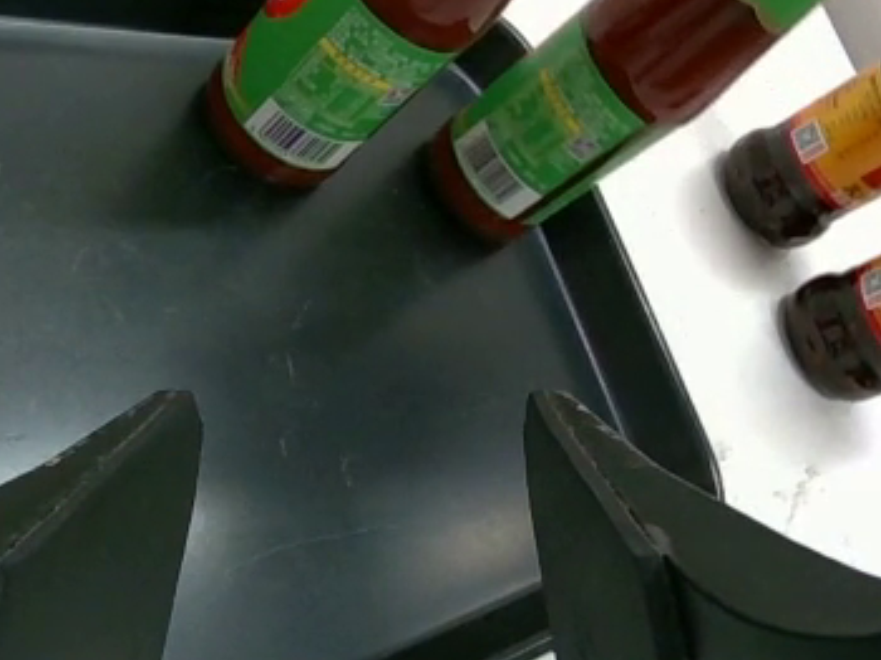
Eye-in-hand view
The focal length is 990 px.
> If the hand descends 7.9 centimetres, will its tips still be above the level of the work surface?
yep
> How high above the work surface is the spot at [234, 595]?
approximately 0 centimetres
